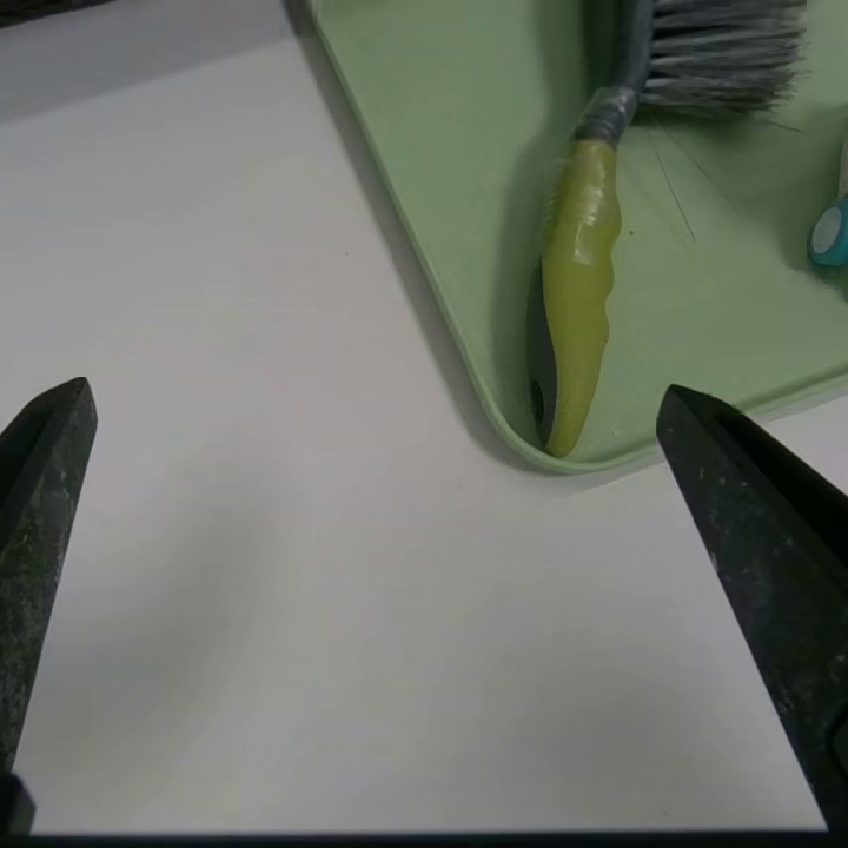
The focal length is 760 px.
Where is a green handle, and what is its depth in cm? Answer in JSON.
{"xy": [576, 275], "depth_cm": 26.6}
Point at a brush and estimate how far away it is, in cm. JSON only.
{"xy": [707, 51], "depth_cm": 28.6}
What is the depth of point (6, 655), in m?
0.09
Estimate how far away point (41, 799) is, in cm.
24.5
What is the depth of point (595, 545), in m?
0.27
